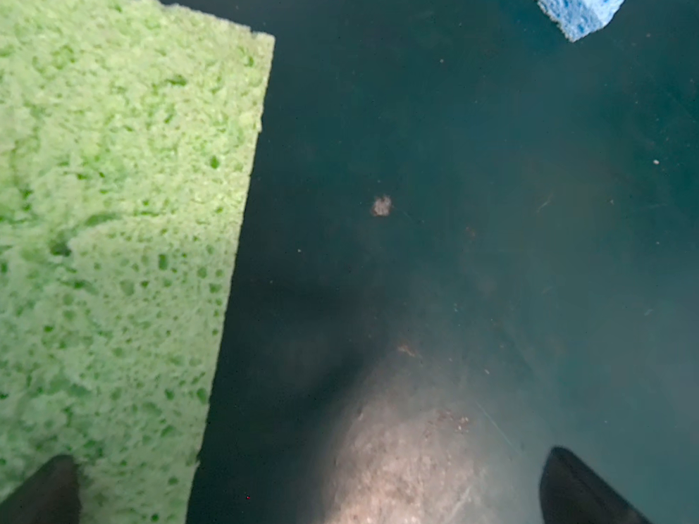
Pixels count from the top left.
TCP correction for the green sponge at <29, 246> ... 5 centimeters left, then 4 centimeters up
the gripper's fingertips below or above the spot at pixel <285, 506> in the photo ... above
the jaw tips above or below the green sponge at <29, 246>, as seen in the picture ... below
